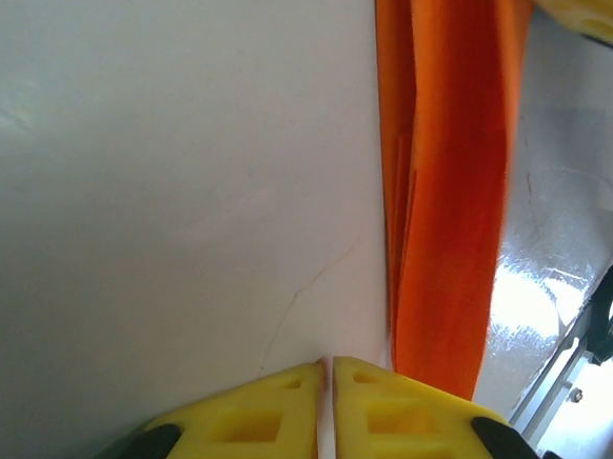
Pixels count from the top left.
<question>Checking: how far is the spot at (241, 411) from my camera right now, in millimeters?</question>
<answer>That's 72 millimetres.</answer>
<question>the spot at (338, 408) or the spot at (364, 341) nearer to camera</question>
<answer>The spot at (338, 408), it seems.</answer>
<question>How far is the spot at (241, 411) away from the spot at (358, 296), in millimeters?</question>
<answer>Close to 37 millimetres.</answer>
